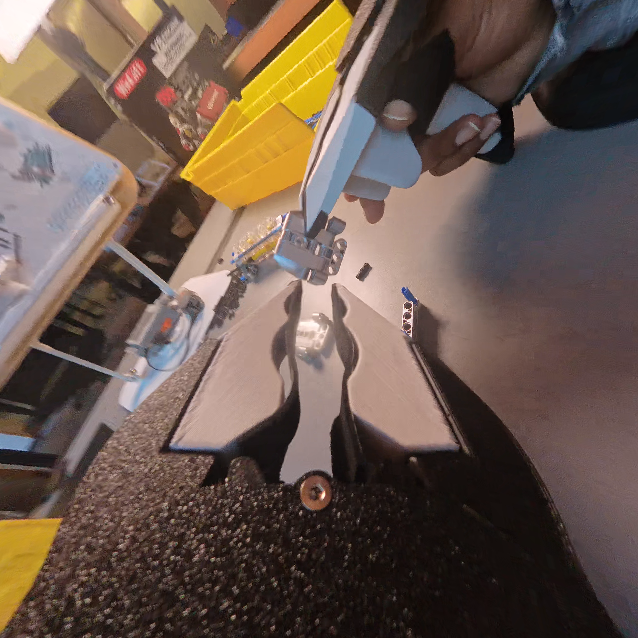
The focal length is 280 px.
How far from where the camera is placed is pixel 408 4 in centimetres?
11.8

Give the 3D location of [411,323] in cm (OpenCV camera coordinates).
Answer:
(6.1, 0.3, 18.2)

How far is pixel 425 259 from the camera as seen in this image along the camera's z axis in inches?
8.48

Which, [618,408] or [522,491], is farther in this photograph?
[618,408]

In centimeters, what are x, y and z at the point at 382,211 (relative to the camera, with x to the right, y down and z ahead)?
(4.9, -8.3, 21.2)

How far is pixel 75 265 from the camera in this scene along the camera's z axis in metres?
0.29

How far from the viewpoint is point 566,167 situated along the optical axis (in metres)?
0.18

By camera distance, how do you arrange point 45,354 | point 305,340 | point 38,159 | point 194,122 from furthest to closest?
point 45,354, point 194,122, point 38,159, point 305,340

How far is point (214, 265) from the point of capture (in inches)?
18.82

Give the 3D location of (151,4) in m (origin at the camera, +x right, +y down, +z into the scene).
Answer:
(-2.120, -3.995, 3.517)

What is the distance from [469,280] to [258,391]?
0.547 ft

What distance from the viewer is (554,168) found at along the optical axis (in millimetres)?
185

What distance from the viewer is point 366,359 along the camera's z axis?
0.09 metres

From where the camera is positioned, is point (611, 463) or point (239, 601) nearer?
point (239, 601)

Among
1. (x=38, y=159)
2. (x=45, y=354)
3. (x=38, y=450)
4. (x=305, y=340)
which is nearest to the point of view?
(x=305, y=340)

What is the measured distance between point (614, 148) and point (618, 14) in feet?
0.21

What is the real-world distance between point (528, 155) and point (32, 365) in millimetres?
2477

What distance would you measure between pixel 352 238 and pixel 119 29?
517.5 centimetres

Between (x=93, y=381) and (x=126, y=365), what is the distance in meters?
1.62

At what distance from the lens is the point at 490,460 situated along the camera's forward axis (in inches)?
2.42

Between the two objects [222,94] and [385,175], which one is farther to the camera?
[222,94]

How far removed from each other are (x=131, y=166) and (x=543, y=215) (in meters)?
2.06

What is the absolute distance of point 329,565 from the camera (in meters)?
0.04
